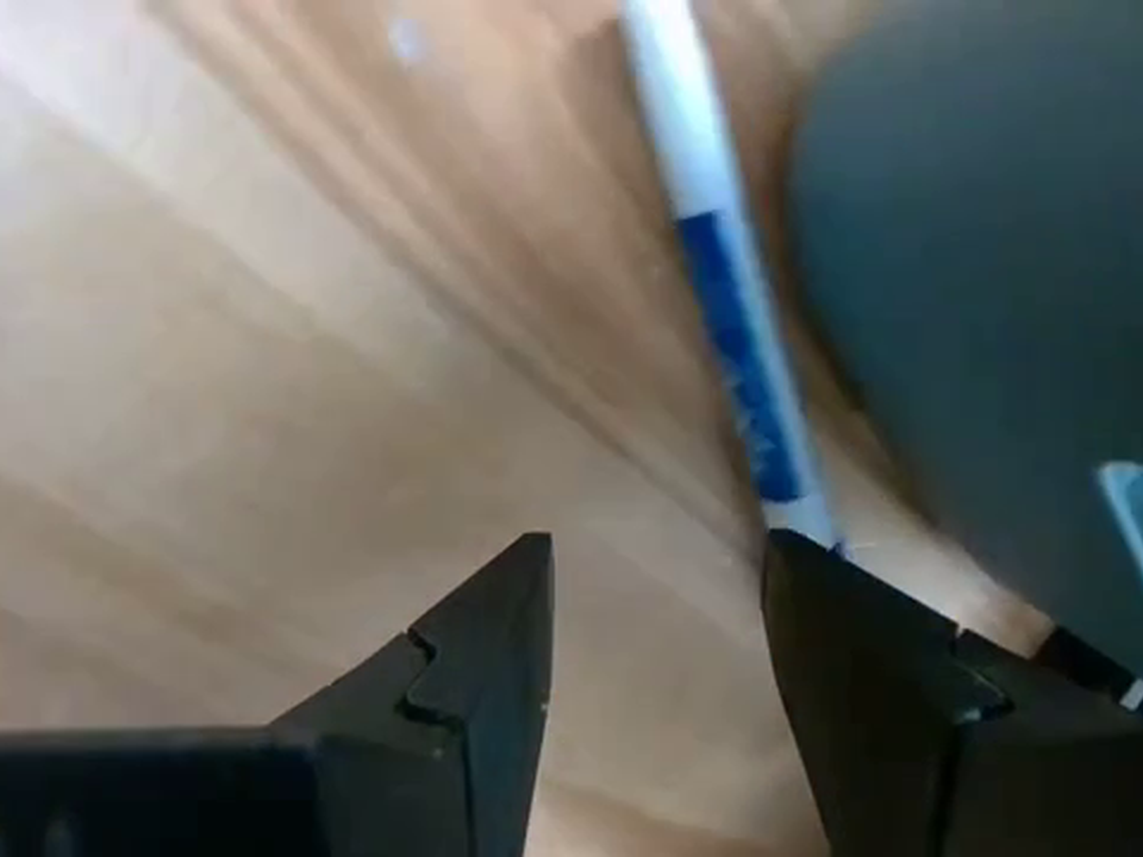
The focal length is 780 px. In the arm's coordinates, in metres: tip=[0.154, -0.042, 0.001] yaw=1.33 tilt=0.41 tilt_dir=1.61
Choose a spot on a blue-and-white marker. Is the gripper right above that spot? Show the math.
Blue-and-white marker: at (670, 67)
Going straight down, the gripper lands at: (595, 501)
Offset right in the picture ≈ 0.010 m
Offset up in the picture ≈ 0.068 m
Picture right, in the arm's axes = (cos(yaw), sin(yaw)) = (cos(1.33), sin(1.33)) = (0.238, 0.971)
Picture up, in the arm's axes = (-sin(yaw), cos(yaw)) = (-0.971, 0.238)
Move = offset right × picture right + offset up × picture up = 0.010 × (0.238, 0.971) + 0.068 × (-0.971, 0.238) = (-0.064, 0.026) m
Target = tip + move = (0.154, -0.042) + (-0.064, 0.026) = (0.090, -0.016) m
Distance to move = √((-0.064)² + 0.026²) = 0.069 m
Lined up (within 0.02 m)? 0.069 ≥ 0.02, so no
